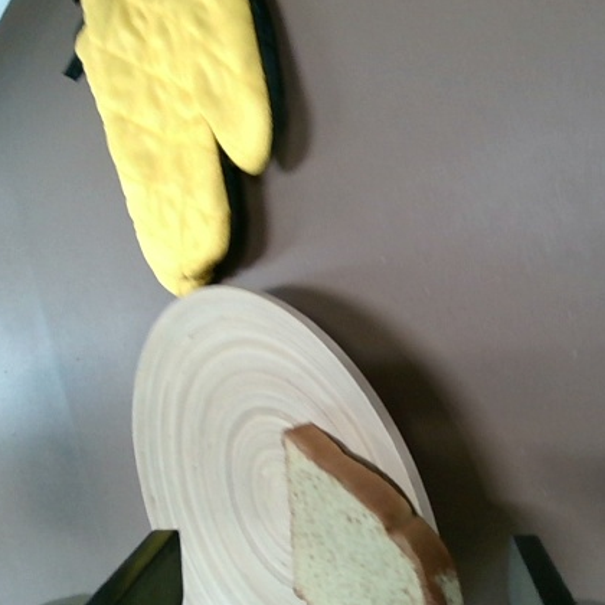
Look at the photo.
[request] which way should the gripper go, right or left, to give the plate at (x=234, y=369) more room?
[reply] Right
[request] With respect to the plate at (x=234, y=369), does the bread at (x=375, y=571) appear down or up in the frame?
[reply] Down
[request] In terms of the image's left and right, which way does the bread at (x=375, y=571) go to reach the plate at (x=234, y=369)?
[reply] Left
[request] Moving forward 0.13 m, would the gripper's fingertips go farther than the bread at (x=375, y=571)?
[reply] Yes
